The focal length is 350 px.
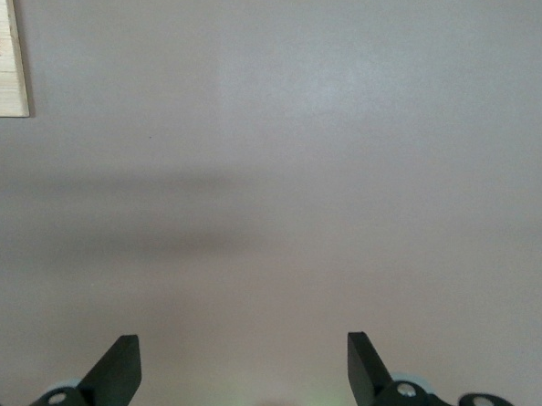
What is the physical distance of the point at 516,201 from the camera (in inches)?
23.05

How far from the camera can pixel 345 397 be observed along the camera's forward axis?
66.7 cm

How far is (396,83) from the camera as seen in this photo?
54.2 cm

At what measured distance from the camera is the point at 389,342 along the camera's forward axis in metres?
0.64

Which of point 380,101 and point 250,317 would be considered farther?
point 250,317

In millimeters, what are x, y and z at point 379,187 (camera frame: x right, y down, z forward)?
(176, -25, 578)

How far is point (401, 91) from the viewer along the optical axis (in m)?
0.55

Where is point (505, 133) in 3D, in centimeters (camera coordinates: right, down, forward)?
(37.2, -11.0, 56.1)

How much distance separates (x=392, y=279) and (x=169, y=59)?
512 mm

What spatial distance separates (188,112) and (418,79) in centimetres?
35.6

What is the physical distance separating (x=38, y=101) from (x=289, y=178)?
0.41 meters

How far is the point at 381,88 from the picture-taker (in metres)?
0.54

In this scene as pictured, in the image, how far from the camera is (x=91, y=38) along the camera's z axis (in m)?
0.52

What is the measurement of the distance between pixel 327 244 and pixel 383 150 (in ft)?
0.59

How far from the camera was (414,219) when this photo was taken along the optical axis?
1.937 ft

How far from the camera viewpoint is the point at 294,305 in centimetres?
62.2

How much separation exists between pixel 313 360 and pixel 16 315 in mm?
540

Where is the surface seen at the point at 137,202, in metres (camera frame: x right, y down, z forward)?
(-0.219, -0.001, 0.576)

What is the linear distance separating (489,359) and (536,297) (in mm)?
141

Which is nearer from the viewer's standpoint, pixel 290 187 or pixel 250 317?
pixel 290 187

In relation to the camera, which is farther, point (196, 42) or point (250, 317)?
point (250, 317)
